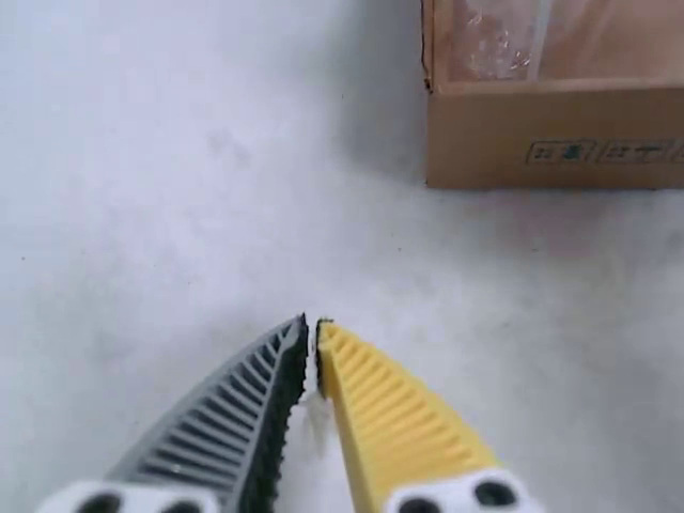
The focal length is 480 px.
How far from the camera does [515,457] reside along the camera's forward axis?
14.4 cm

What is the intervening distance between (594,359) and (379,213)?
0.294 feet

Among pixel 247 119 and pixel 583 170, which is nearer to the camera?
pixel 583 170

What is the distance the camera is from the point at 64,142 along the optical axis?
0.244 m

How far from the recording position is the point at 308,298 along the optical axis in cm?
18.0

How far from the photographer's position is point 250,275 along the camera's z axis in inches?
7.46

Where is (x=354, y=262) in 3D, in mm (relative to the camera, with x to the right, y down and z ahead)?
(4, 1, 183)

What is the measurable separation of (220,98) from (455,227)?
0.437 ft

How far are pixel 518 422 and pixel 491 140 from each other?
0.086 meters

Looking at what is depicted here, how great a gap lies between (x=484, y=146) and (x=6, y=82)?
0.277 meters

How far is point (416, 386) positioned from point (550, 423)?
0.218ft

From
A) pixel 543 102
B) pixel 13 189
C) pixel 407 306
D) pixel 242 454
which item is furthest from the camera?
pixel 13 189

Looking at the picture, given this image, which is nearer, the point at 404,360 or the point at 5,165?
the point at 404,360

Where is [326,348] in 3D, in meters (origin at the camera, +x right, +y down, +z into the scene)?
(-0.004, 0.023, 0.120)

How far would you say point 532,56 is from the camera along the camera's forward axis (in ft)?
0.625

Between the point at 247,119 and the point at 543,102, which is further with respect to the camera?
the point at 247,119

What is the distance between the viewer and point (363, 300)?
0.175m

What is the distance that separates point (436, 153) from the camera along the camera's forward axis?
15.6 centimetres

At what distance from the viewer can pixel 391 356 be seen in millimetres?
165

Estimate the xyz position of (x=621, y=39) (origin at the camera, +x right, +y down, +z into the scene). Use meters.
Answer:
(0.115, -0.091, 0.200)

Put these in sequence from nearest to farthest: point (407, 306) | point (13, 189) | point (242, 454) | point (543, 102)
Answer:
1. point (242, 454)
2. point (543, 102)
3. point (407, 306)
4. point (13, 189)

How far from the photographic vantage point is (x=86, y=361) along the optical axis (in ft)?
0.615

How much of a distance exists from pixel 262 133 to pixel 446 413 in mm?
164
